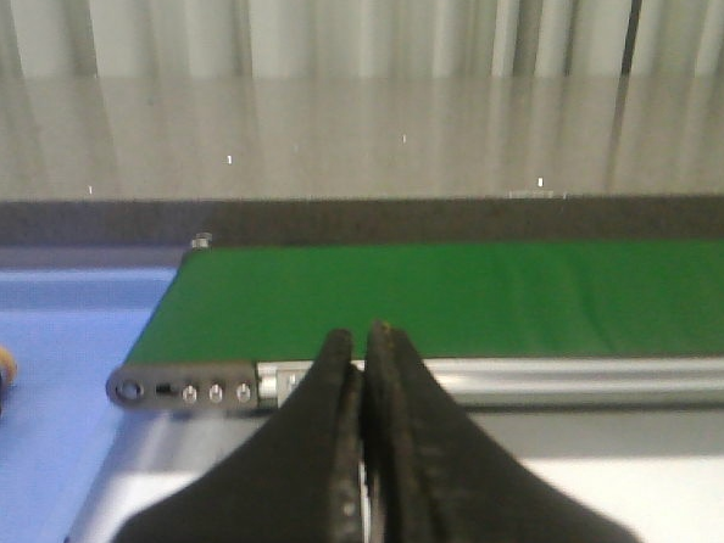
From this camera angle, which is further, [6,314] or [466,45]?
[466,45]

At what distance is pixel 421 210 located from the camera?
508 millimetres

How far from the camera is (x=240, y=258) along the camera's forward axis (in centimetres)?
45.4

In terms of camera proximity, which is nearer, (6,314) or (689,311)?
(689,311)

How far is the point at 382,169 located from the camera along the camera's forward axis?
0.571 metres

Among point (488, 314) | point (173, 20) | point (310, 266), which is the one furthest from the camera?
point (173, 20)

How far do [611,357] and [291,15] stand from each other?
2.996ft

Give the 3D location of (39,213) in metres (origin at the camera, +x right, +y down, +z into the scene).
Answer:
(-0.270, -0.049, 0.506)

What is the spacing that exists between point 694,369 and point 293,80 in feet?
2.912

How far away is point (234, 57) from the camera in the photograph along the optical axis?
43.55 inches

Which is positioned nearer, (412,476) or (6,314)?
(412,476)

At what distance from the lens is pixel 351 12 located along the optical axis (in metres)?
1.055

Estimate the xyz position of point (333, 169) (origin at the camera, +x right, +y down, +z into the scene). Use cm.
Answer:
(-2.8, -9.8, 57.2)

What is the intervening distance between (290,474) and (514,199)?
18.33 inches

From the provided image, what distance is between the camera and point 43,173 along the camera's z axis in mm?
563

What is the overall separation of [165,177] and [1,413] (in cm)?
24.1

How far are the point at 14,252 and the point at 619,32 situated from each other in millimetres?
1018

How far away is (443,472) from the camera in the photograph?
0.068m

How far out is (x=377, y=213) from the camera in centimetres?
50.9

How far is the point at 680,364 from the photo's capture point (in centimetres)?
33.7

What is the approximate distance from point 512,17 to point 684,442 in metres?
0.878

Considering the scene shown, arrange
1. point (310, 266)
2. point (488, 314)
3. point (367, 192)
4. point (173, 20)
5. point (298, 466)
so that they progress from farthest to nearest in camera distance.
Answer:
point (173, 20)
point (367, 192)
point (310, 266)
point (488, 314)
point (298, 466)

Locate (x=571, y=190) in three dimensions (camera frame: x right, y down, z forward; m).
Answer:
(0.180, -0.070, 0.512)
